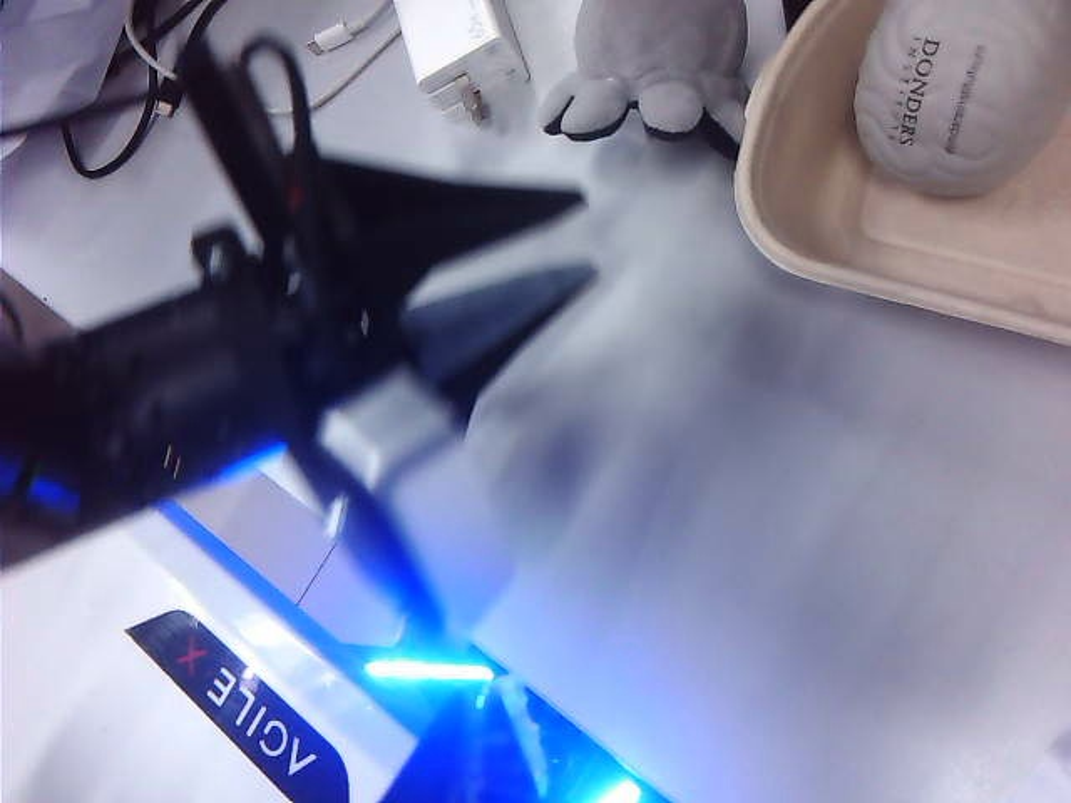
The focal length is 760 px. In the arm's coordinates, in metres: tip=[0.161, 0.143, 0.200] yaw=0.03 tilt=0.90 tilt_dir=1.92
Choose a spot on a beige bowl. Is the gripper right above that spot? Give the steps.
Beige bowl: at (988, 258)
Going straight down, the gripper lands at: (719, 655)
Error right in the picture ≈ 0.095 m
Error up in the picture ≈ 0.128 m
Picture right, in the arm's axes = (cos(yaw), sin(yaw)) = (cos(0.03), sin(0.03)) = (1.000, 0.030)
Picture up, in the arm's axes = (-sin(yaw), cos(yaw)) = (-0.030, 1.000)
Move = error right × picture right + error up × picture up = 0.095 × (1.000, 0.030) + 0.128 × (-0.030, 1.000) = (0.091, 0.131) m
Target = tip + move = (0.161, 0.143) + (0.091, 0.131) = (0.252, 0.274) m
Distance to move = √(0.091² + 0.131²) = 0.160 m
Lined up (within 0.02 m)? 0.160 ≥ 0.02, so no
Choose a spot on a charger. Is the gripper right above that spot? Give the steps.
Charger: at (462, 46)
Going straight down, the gripper lands at: (719, 655)
Error right in the picture ≈ -0.091 m
Error up in the picture ≈ 0.243 m
Picture right, in the arm's axes = (cos(yaw), sin(yaw)) = (cos(0.03), sin(0.03)) = (1.000, 0.030)
Picture up, in the arm's axes = (-sin(yaw), cos(yaw)) = (-0.030, 1.000)
Move = error right × picture right + error up × picture up = -0.091 × (1.000, 0.030) + 0.243 × (-0.030, 1.000) = (-0.098, 0.240) m
Target = tip + move = (0.161, 0.143) + (-0.098, 0.240) = (0.063, 0.383) m
Distance to move = √((-0.098)² + 0.240²) = 0.259 m
Lined up (within 0.02 m)? 0.259 ≥ 0.02, so no
